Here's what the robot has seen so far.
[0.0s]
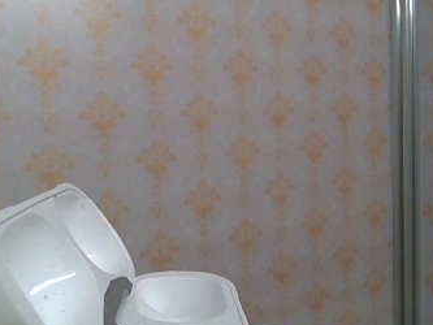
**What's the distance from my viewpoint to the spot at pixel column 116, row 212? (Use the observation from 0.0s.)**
About 64.1 cm.

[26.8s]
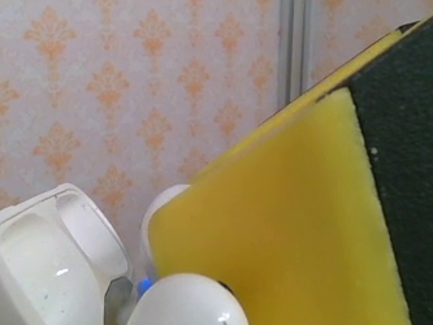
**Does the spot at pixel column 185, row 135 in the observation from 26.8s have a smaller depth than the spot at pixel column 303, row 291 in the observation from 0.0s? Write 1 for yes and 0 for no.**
1

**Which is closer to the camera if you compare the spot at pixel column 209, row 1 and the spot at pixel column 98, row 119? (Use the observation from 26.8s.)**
The spot at pixel column 98, row 119.

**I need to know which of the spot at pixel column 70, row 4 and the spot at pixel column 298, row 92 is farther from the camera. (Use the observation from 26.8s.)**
The spot at pixel column 298, row 92.

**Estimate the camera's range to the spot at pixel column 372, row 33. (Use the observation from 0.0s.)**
About 90.3 cm.

